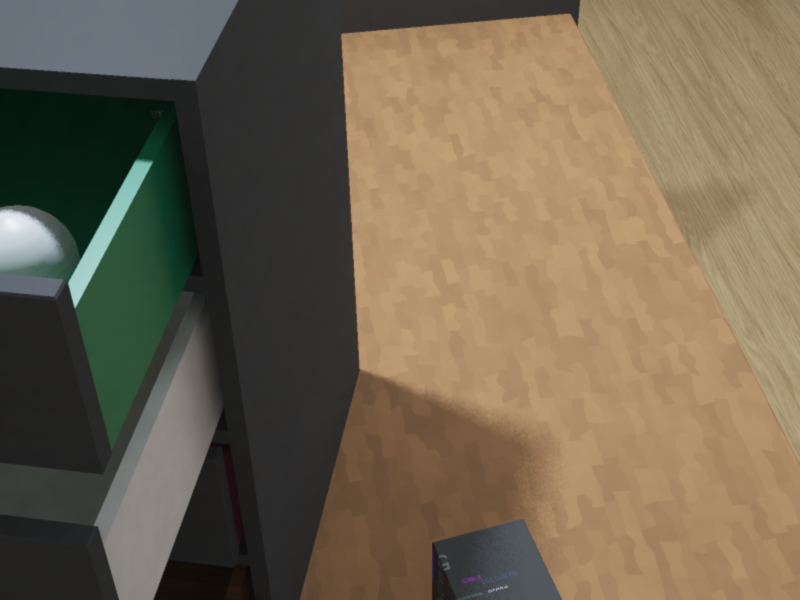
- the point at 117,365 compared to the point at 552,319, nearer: point at 117,365
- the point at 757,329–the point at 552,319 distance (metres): 1.07
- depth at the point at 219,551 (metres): 0.76
